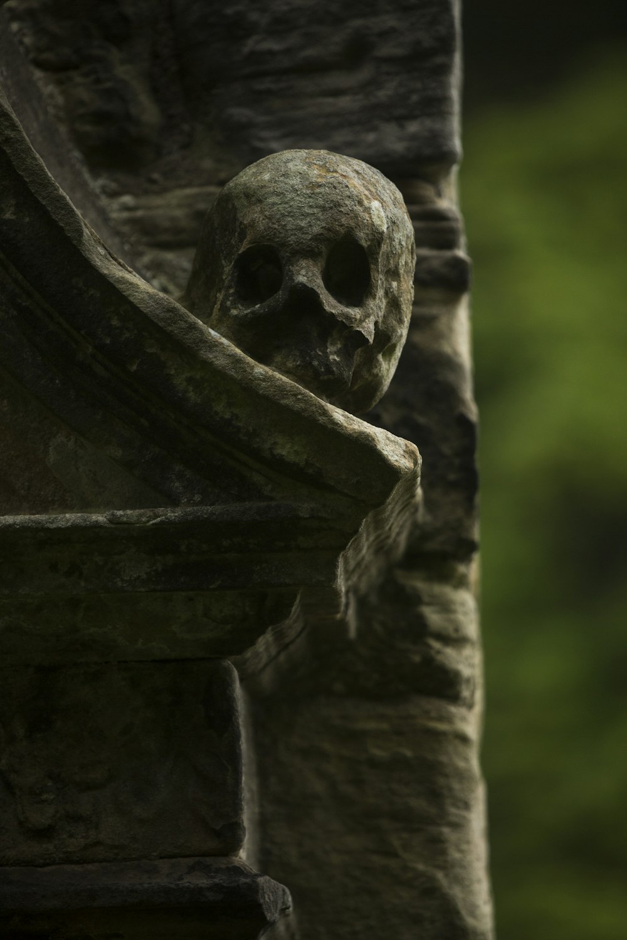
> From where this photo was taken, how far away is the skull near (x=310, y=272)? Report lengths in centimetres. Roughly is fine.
~105 cm
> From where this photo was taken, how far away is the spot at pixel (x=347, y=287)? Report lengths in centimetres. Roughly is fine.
~109 cm
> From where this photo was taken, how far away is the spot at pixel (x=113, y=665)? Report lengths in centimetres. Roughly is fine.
~110 cm
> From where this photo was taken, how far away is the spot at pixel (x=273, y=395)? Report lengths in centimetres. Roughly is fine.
~100 cm
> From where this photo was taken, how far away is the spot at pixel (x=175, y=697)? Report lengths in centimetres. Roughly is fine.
~109 cm
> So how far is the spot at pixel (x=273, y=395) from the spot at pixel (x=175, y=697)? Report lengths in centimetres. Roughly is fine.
~23 cm
